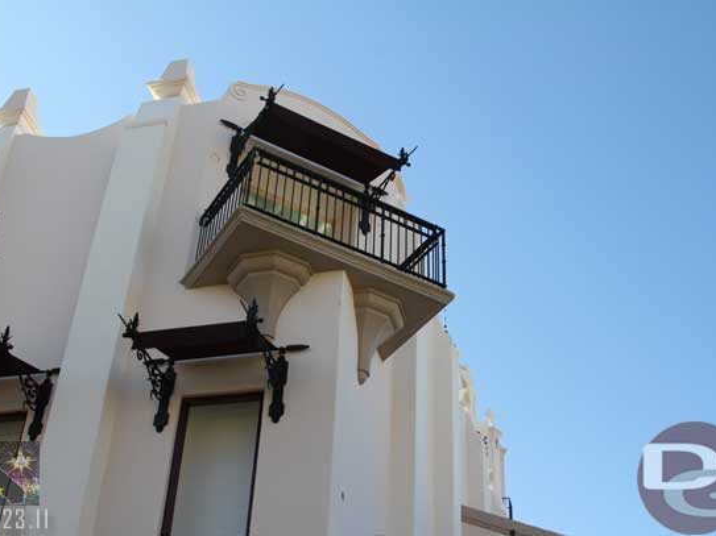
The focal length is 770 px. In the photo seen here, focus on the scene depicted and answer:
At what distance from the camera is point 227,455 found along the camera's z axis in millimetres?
9062

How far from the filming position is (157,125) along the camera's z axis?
38.0ft

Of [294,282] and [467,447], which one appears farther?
[467,447]

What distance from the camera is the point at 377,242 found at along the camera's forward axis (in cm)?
1165

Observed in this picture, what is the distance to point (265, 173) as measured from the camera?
11.5 meters

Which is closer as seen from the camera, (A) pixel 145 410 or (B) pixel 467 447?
(A) pixel 145 410

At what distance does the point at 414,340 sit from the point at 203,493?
4.32 meters

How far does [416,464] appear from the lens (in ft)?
35.4

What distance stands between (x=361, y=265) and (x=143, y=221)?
317cm

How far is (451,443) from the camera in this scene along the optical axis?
41.1 ft

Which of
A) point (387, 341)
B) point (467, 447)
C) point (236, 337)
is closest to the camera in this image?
point (236, 337)

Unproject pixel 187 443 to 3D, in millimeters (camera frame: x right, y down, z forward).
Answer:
(-2025, 2088, 9145)

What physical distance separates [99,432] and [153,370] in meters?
0.94

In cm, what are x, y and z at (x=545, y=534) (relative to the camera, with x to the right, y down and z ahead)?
(326, 463, 1330)

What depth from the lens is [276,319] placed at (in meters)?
9.42

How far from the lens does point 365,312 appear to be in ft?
32.9

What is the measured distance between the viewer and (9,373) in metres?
9.63

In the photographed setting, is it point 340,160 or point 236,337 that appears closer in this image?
point 236,337

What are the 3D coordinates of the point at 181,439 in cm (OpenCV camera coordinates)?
(-209, 203, 908)

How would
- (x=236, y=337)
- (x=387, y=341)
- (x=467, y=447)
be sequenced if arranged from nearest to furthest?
(x=236, y=337)
(x=387, y=341)
(x=467, y=447)

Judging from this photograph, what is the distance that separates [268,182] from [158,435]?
3.62m

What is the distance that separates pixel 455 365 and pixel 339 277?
192 inches

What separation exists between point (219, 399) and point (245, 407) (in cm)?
33
